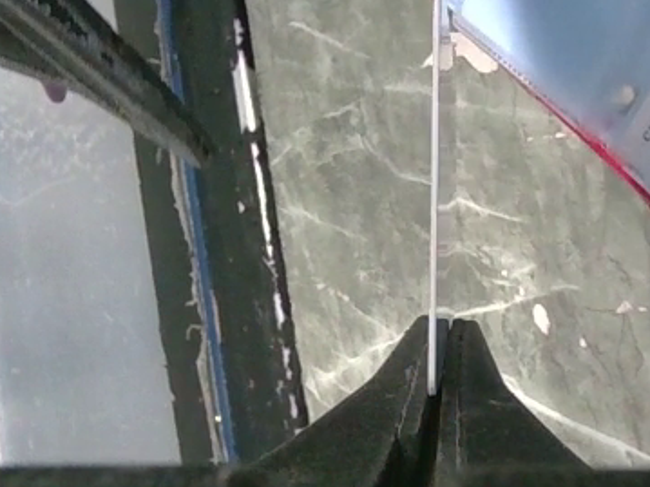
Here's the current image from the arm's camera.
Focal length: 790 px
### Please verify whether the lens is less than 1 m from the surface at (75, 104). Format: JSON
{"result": true}

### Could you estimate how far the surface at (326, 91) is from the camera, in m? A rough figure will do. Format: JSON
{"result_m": 0.30}

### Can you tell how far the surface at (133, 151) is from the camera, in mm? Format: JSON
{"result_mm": 444}

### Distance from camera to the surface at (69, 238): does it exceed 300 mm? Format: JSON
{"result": true}

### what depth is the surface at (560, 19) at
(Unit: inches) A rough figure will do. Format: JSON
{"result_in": 7}

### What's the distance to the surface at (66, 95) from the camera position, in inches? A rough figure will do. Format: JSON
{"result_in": 21}

